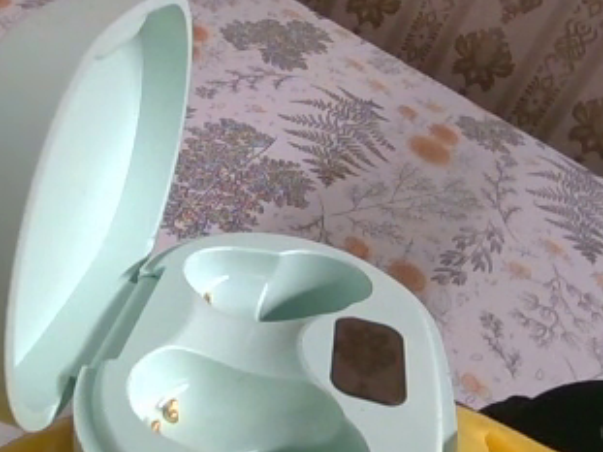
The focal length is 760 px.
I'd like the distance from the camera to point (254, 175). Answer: The depth is 55.7 centimeters.
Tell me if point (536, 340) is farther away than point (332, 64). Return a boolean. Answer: false
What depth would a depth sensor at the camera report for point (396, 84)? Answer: Point (396, 84) sits about 74.6 centimeters away.
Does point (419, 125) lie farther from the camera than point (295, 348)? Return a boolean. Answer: true
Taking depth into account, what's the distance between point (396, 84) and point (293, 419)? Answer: About 69.2 centimeters.
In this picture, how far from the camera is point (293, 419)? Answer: Around 7.9 centimeters.
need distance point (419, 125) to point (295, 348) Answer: I get 63.4 centimeters.
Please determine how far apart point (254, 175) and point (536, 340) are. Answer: I get 22.7 centimeters.
